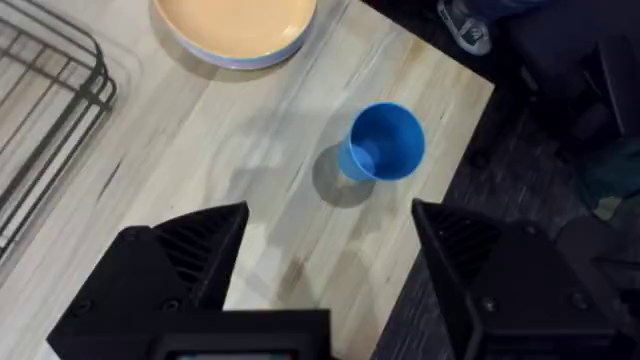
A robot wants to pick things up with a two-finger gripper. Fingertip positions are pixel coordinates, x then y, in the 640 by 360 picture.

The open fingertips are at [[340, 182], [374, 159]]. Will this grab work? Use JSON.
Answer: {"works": true}

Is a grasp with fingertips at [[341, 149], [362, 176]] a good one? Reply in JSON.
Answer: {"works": false, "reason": "too_narrow"}

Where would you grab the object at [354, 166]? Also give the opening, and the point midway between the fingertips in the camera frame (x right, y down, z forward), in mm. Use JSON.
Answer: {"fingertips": [[337, 171], [365, 154]], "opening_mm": 35, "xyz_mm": [27, -12, 365]}

